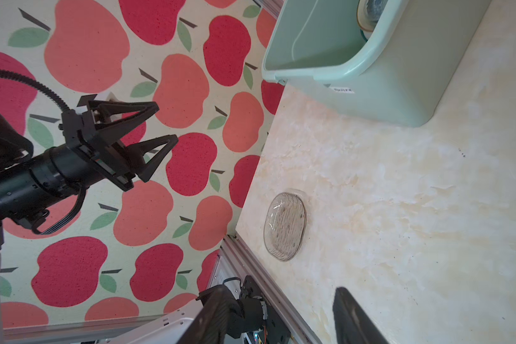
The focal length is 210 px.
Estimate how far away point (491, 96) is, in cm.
27.1
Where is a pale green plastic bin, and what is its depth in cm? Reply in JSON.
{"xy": [382, 79], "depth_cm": 23.6}
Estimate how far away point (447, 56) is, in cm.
28.1
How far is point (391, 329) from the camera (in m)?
0.294
